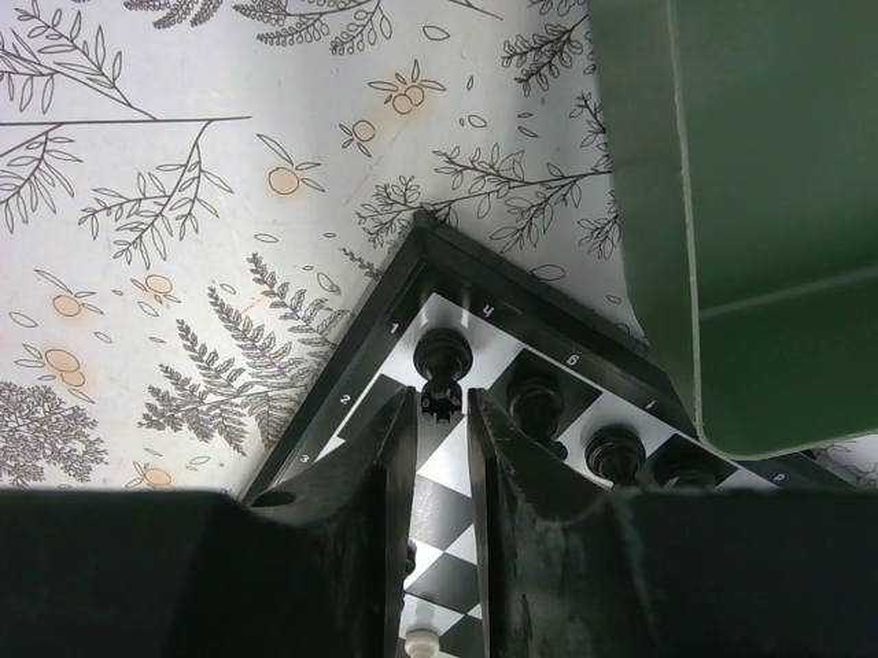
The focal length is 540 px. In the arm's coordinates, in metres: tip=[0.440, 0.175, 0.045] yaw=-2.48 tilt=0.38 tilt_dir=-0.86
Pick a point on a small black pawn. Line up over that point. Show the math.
Small black pawn: pixel (443, 355)
Where the gripper would land: (438, 404)
Gap right in the picture ≈ 0.002 m
Gap up in the picture ≈ 0.009 m
Picture right, in the arm's axes = (cos(yaw), sin(yaw)) = (cos(-2.48), sin(-2.48)) = (-0.789, -0.614)
Picture up, in the arm's axes = (-sin(yaw), cos(yaw)) = (0.614, -0.789)
Move = gap right × picture right + gap up × picture up = 0.002 × (-0.789, -0.614) + 0.009 × (0.614, -0.789) = (0.004, -0.008) m
New position = tip + move = (0.440, 0.175) + (0.004, -0.008) = (0.444, 0.167) m
Length of the move = √(0.004² + (-0.008)²) = 0.009 m
Lined up to begin with (within 0.02 m)? 0.009 < 0.02, so yes
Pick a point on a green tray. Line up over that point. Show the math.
Green tray: pixel (742, 103)
Where the gripper would land: (438, 404)
Gap right in the picture ≈ 0.081 m
Gap up in the picture ≈ 0.074 m
Picture right, in the arm's axes = (cos(yaw), sin(yaw)) = (cos(-2.48), sin(-2.48)) = (-0.789, -0.614)
Picture up, in the arm's axes = (-sin(yaw), cos(yaw)) = (0.614, -0.789)
Move = gap right × picture right + gap up × picture up = 0.081 × (-0.789, -0.614) + 0.074 × (0.614, -0.789) = (-0.018, -0.108) m
New position = tip + move = (0.440, 0.175) + (-0.018, -0.108) = (0.422, 0.067) m
Length of the move = √((-0.018)² + (-0.108)²) = 0.109 m
Lined up to begin with (within 0.02 m)? 0.109 ≥ 0.02, so no
